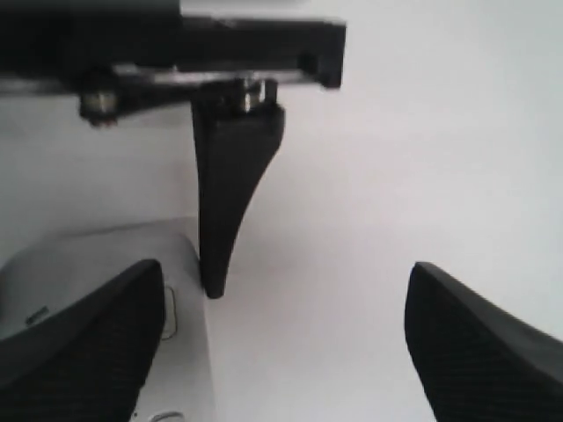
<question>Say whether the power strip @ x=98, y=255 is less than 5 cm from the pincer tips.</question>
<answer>No</answer>
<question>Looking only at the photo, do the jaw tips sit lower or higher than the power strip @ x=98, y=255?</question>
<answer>Lower</answer>
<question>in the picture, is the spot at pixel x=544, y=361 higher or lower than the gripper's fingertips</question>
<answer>Lower</answer>
